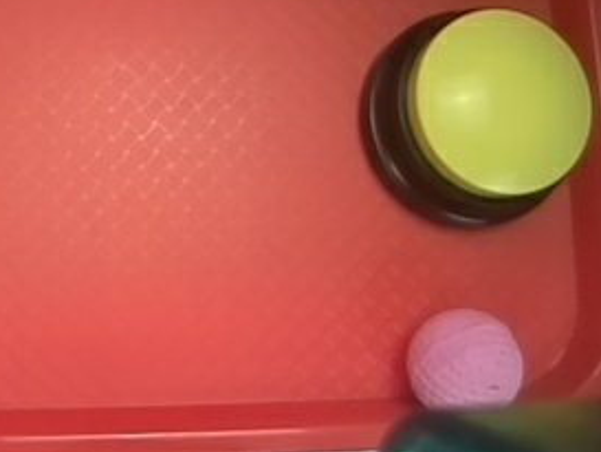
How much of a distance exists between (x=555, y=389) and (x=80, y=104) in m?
0.225

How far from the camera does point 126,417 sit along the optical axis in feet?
0.904

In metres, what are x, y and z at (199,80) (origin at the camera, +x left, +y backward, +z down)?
(0.040, -0.302, -0.060)

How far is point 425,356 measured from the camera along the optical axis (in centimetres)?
28.7

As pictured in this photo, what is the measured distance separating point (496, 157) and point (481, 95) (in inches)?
0.93

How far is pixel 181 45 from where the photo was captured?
0.302 m

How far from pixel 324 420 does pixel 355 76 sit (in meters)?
0.141

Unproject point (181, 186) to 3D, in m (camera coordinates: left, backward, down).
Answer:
(0.047, -0.295, -0.016)

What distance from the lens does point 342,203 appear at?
311 millimetres

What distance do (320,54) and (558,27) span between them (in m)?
0.107

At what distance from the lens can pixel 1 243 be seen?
0.899 feet

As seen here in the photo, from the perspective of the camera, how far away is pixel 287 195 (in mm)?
306

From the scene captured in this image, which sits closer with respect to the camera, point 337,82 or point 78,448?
point 78,448

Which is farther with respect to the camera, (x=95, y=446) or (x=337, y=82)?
(x=337, y=82)

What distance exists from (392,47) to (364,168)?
50 mm

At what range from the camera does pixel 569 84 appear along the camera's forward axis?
12.00 inches

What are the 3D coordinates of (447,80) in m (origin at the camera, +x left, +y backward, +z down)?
(-0.054, -0.292, -0.054)

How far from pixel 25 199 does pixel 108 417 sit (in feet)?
0.307

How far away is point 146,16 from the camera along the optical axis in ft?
0.983

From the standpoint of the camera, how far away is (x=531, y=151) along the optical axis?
296 mm
